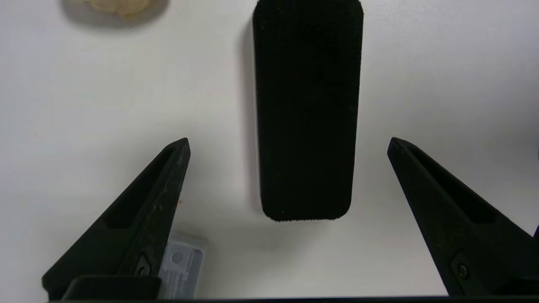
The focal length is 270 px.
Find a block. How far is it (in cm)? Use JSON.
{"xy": [307, 105], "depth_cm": 14.7}
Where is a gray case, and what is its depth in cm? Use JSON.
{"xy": [181, 269], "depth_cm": 20.9}
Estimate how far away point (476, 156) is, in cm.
19.1
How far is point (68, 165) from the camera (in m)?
0.20
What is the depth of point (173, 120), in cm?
18.6
